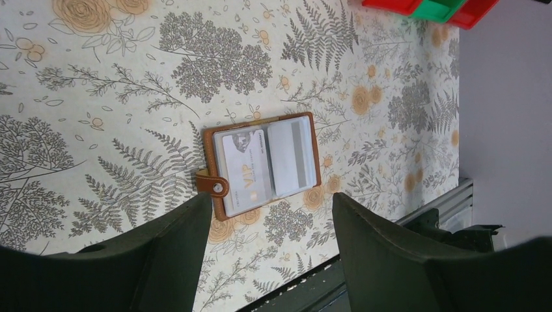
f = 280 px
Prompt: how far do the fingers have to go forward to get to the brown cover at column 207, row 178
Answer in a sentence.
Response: The axial distance from the jaws to the brown cover at column 207, row 178 is 8.3 cm.

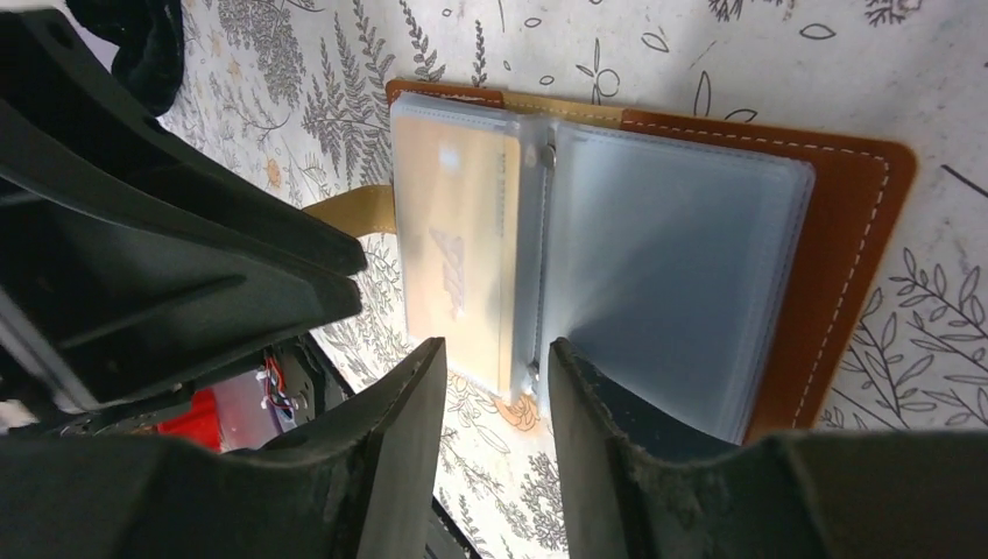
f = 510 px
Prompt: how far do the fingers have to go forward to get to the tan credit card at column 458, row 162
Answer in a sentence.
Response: The axial distance from the jaws to the tan credit card at column 458, row 162 is 4.4 cm.

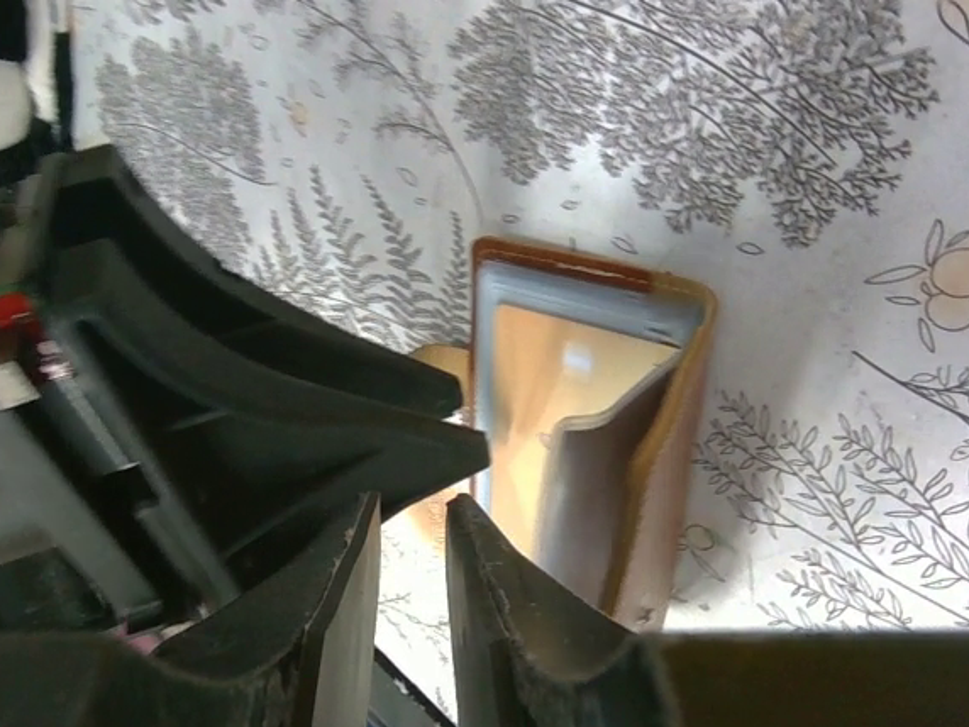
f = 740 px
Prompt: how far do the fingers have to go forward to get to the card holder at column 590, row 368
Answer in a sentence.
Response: The axial distance from the jaws to the card holder at column 590, row 368 is 4.7 cm.

